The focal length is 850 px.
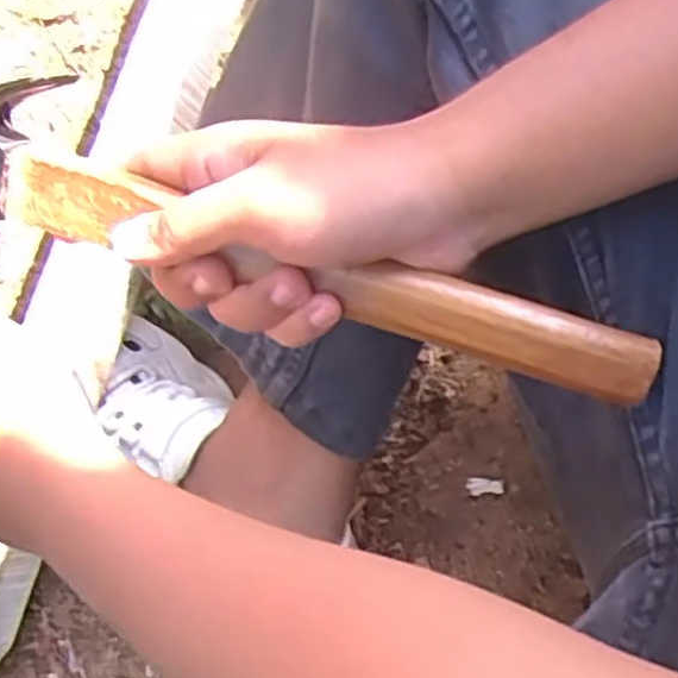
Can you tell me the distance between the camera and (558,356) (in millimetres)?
310

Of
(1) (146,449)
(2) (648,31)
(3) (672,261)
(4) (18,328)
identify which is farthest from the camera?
(4) (18,328)

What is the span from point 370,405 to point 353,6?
199 millimetres

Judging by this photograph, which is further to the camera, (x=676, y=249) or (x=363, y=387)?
(x=363, y=387)

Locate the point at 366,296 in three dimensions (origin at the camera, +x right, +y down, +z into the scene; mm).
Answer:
(10, -16, 319)

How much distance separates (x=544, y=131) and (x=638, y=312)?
8.6cm

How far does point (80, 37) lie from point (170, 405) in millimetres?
276

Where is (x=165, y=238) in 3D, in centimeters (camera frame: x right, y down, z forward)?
(-6.2, -3.6, 30.2)

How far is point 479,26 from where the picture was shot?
346 mm

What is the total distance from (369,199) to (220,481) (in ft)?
0.812

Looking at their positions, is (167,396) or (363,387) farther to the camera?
(167,396)

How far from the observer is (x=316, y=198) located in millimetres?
280

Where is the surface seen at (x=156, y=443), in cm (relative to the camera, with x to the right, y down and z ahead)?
(-10.8, 6.2, 50.5)

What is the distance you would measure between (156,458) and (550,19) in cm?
31.6

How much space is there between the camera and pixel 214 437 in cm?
48.1

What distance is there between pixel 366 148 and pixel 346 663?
0.542 ft

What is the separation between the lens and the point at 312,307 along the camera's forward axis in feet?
1.032

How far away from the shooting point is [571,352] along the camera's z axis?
30.9 centimetres

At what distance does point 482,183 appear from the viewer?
0.965 ft

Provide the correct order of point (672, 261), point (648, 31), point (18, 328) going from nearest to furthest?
1. point (648, 31)
2. point (672, 261)
3. point (18, 328)

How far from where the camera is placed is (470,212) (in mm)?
300

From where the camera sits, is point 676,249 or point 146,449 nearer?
point 676,249

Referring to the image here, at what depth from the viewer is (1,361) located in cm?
59.6
